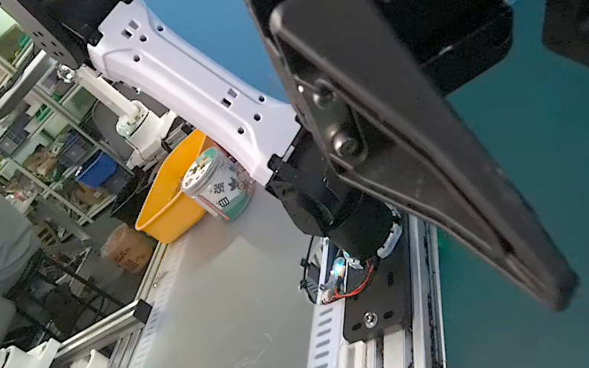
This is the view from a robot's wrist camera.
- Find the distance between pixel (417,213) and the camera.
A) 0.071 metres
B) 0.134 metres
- B
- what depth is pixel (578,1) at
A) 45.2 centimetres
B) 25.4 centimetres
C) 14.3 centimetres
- C
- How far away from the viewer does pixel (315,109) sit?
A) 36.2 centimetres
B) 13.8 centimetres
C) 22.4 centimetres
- B
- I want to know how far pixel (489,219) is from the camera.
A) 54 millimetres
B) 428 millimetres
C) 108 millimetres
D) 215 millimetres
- C
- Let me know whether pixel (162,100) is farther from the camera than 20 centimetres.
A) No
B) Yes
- B
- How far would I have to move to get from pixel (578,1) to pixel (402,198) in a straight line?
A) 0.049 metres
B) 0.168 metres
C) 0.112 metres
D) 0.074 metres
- D
